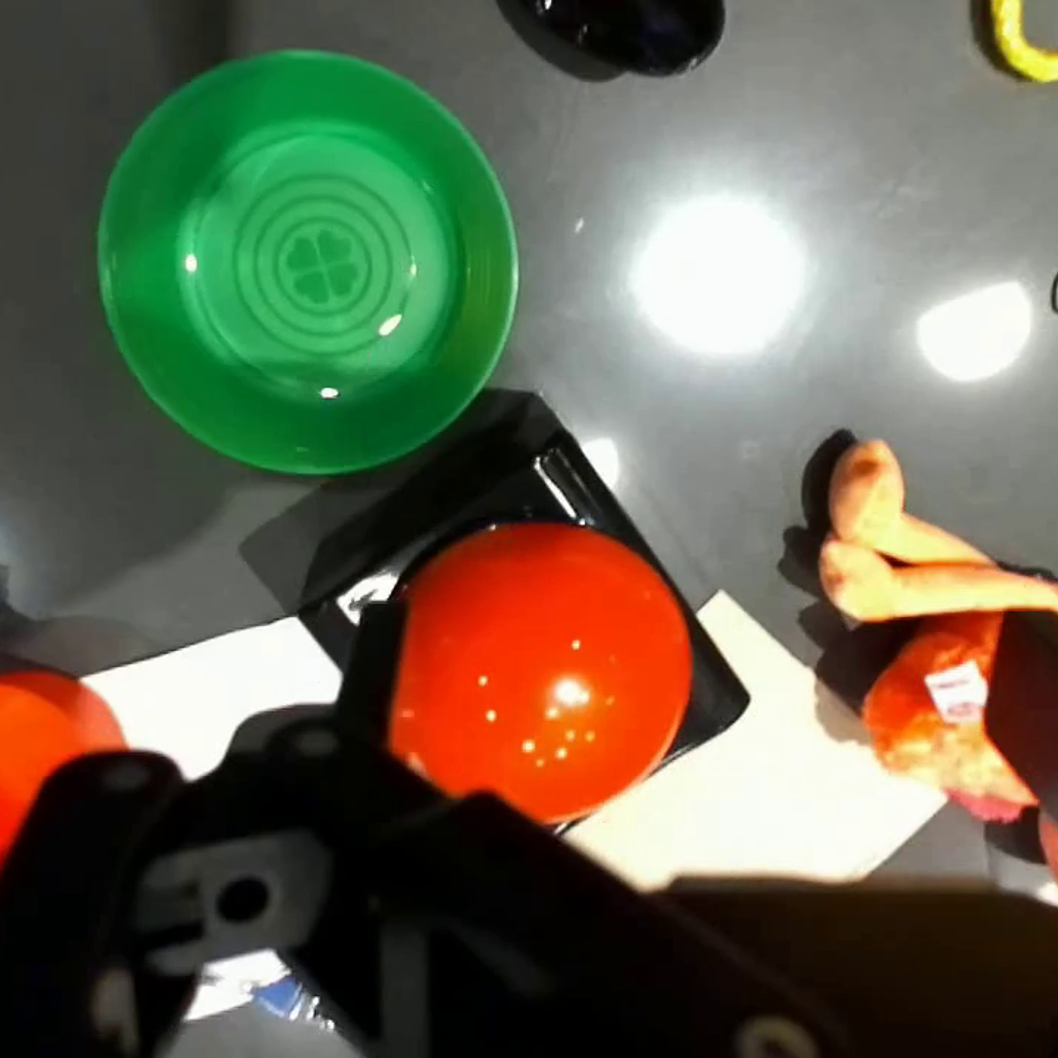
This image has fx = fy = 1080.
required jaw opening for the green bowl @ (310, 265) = 12 centimetres
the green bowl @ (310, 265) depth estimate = 35 centimetres
